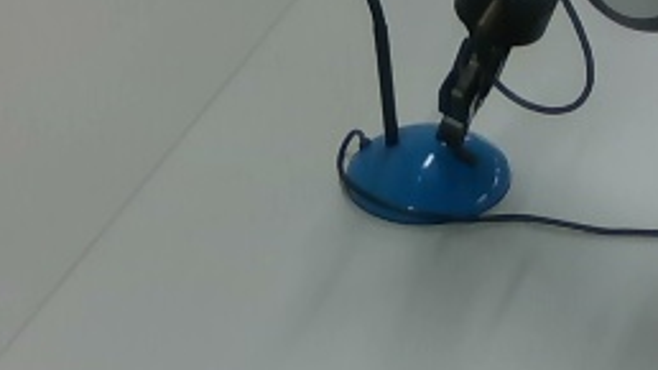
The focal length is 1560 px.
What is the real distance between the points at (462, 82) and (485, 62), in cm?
2.3
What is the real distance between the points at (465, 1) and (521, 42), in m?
0.052
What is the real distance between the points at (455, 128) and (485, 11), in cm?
13.0
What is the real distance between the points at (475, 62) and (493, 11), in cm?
4.8
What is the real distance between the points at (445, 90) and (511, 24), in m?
0.071
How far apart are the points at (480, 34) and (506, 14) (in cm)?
2.8
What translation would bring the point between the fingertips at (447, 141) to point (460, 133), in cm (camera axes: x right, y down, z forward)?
0.9, -0.5, -1.7
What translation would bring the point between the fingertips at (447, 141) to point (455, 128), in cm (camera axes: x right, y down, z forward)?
0.4, -0.8, -2.7
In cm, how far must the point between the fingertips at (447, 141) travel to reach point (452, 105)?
8.5
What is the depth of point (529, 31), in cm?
115.7
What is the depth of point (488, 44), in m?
1.163
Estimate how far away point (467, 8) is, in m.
1.158
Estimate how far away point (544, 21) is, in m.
1.158
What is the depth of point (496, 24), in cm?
115.0
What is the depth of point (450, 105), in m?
1.196
